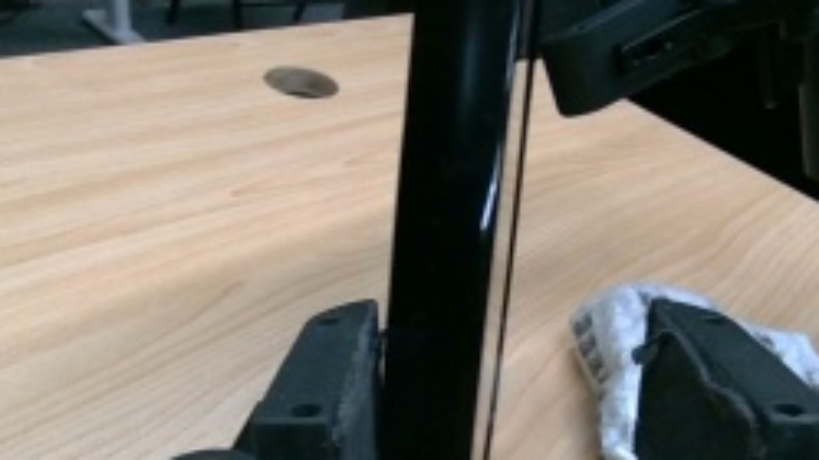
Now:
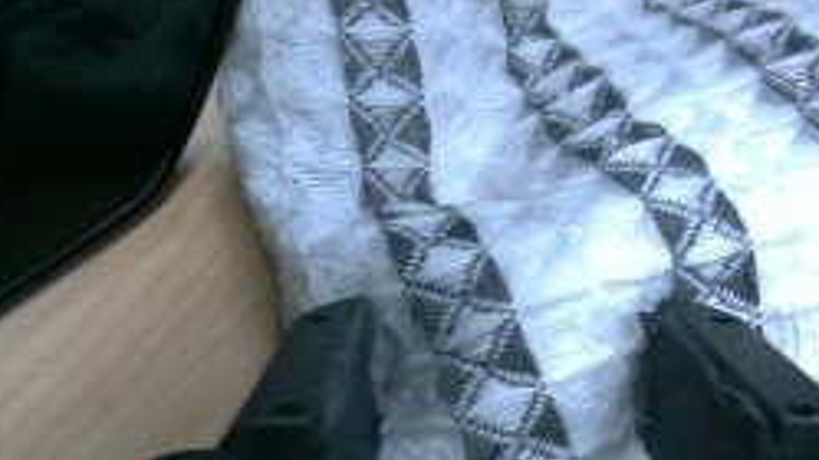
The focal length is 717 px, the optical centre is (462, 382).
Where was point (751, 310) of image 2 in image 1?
out of view
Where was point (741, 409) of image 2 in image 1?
on the gripper
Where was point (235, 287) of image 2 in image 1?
out of view
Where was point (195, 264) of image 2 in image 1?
out of view
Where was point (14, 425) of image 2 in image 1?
out of view
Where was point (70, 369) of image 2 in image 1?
out of view
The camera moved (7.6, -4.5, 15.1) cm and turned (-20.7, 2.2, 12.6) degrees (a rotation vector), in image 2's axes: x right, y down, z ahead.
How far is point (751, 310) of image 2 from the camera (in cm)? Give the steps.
Same point in image 1: out of view, so can't triangulate
Depth ≈ 9.7 cm
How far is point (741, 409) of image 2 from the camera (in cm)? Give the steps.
Same point in image 1: it moves with the camera, so can't triangulate
Depth ≈ 7.1 cm
